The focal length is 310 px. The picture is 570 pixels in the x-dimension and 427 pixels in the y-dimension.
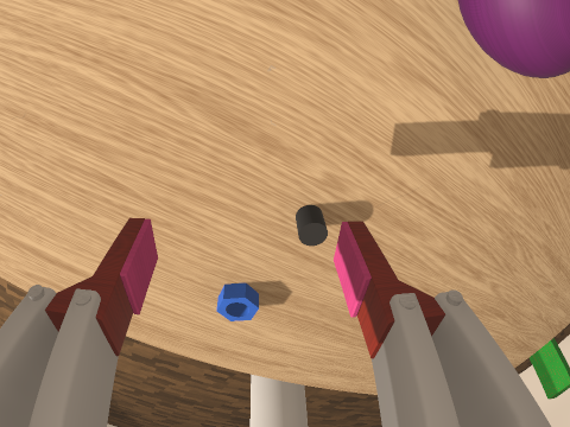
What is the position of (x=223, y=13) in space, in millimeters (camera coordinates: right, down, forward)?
(-25, -87, 114)

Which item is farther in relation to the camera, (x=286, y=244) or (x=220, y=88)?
(x=286, y=244)

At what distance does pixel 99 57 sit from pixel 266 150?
97 mm

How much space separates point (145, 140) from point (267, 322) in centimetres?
16.3

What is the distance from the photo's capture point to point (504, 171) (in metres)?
0.170

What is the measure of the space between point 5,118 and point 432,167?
253 millimetres

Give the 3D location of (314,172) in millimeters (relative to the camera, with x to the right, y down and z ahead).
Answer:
(15, -21, 163)

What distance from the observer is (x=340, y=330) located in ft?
0.818

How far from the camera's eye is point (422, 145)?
6.19 inches

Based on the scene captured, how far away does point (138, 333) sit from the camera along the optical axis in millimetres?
240

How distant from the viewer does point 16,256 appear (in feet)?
0.598

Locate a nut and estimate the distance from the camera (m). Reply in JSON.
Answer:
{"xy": [238, 294], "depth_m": 0.198}

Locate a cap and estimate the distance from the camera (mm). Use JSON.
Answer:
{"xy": [311, 225], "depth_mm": 161}

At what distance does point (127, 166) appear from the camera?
0.151 metres

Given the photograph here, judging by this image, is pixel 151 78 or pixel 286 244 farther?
pixel 286 244

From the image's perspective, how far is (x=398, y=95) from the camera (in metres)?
0.141

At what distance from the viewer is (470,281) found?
0.755 ft

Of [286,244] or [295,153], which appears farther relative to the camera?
[286,244]

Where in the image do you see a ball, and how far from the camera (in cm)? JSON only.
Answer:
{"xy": [533, 33], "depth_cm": 7.2}

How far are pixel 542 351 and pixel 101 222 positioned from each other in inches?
75.33
